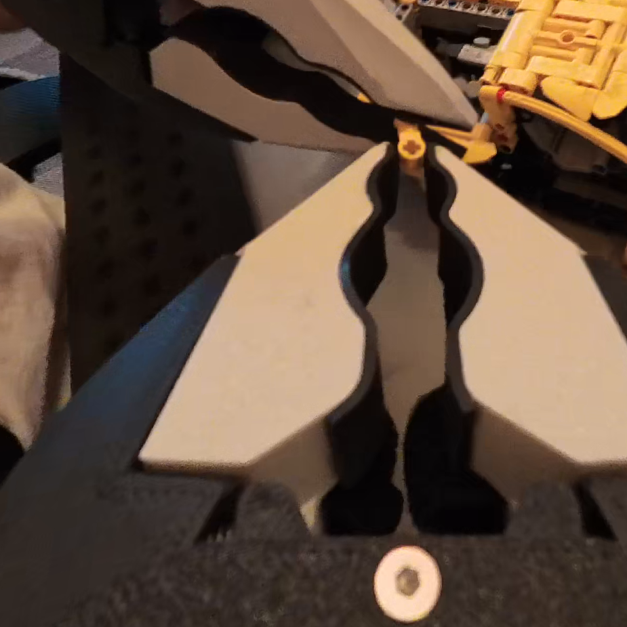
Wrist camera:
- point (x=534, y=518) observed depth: 2.3 inches
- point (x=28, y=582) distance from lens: 2.6 inches
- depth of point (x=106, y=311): 11.6 inches
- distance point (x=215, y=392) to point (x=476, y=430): 1.3 inches
